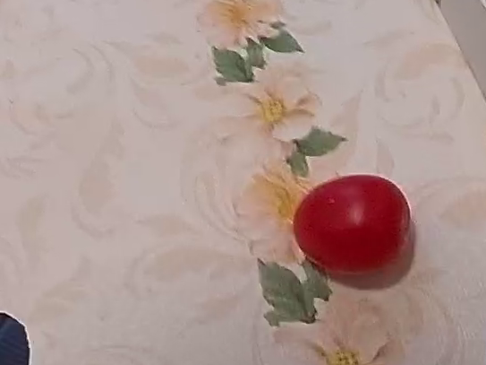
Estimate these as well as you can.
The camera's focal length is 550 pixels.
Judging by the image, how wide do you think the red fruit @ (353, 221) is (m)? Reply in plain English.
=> Width-wise, the red fruit @ (353, 221) comes in at 0.035 m.
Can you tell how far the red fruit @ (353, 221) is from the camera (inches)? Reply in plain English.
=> In this image, the depth of the red fruit @ (353, 221) is roughly 6.0 in.
